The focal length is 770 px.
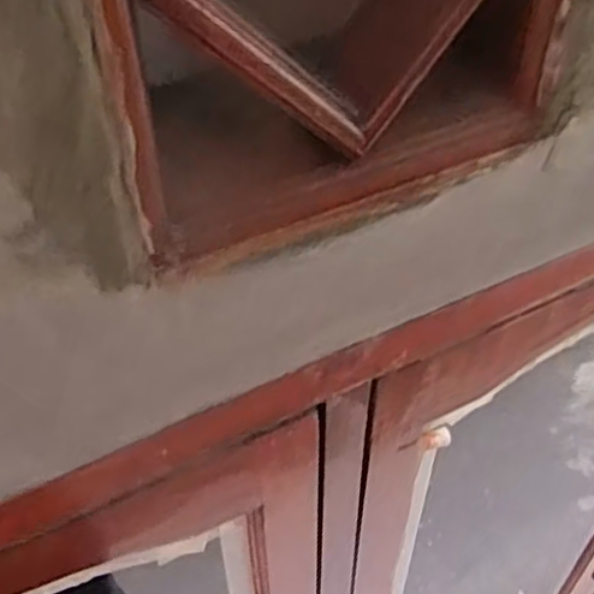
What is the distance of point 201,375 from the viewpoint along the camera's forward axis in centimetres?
42.5

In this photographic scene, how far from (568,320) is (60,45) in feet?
1.43

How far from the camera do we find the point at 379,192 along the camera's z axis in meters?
0.41

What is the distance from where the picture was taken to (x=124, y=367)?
0.39 metres

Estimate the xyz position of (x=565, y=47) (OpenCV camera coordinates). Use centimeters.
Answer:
(13.6, -12.2, 41.6)

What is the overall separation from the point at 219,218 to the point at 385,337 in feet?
0.51

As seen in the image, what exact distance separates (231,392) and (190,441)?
0.04 meters

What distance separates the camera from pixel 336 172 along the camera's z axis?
15.57 inches

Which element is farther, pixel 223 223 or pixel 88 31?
pixel 223 223

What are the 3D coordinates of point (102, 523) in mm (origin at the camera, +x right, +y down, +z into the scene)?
(-123, 143, 468)

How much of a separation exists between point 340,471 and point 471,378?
0.12 metres

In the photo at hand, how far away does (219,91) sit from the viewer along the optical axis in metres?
0.43

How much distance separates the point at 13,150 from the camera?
292 mm

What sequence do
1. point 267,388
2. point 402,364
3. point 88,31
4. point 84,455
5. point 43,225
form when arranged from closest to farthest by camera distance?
point 88,31, point 43,225, point 84,455, point 267,388, point 402,364

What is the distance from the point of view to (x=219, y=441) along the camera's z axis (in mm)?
476

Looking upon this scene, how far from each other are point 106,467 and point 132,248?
0.497ft

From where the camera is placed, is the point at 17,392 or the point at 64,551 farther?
the point at 64,551

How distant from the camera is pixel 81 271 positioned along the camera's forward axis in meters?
0.34

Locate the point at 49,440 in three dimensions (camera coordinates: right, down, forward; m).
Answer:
(-0.129, 0.076, 0.396)

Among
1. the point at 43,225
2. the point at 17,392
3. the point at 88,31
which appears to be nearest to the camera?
the point at 88,31

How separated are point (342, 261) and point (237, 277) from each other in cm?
5.9

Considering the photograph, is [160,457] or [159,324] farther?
[160,457]

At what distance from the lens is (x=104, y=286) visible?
0.35m
